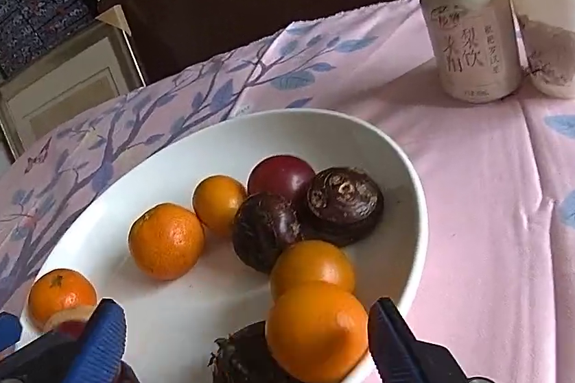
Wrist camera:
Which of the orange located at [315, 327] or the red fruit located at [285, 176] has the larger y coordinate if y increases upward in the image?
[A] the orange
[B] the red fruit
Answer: [B]
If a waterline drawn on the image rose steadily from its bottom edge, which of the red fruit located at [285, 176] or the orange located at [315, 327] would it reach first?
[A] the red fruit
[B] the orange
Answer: [B]
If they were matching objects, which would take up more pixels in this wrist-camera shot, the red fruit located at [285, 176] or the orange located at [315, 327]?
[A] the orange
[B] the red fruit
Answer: [A]
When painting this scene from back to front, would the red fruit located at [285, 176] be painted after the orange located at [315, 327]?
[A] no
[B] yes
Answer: [A]
